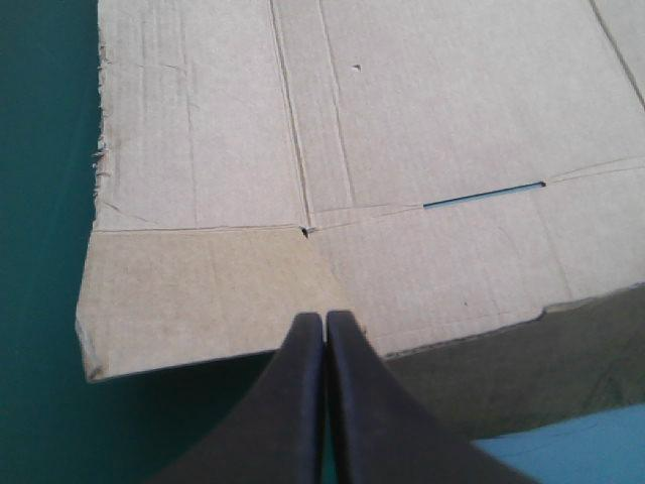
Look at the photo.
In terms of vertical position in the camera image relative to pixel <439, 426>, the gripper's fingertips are further up.
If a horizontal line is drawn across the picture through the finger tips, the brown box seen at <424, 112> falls above it.
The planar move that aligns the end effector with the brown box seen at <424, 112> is 6cm to the right and 3cm up.
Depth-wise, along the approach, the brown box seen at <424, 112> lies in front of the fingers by 17cm.
